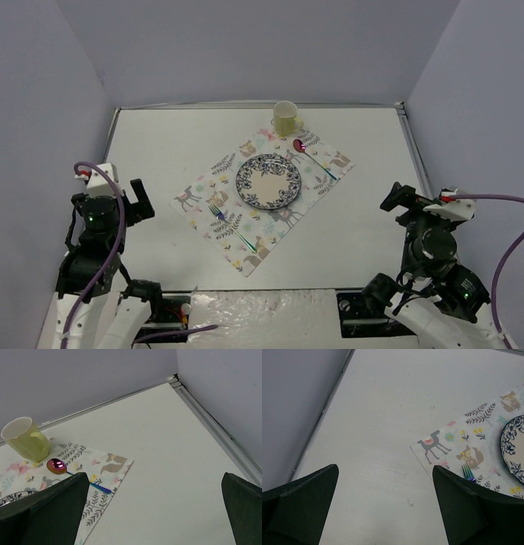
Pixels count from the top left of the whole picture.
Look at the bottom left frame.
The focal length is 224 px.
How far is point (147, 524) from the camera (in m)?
0.449
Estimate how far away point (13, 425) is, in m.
0.580
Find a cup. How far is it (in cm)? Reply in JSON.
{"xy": [25, 438], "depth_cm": 55.2}
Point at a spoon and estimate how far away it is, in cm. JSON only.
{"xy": [59, 465], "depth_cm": 58.5}
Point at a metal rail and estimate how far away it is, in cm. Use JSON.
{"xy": [223, 433], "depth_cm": 58.5}
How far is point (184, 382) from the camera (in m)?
0.787
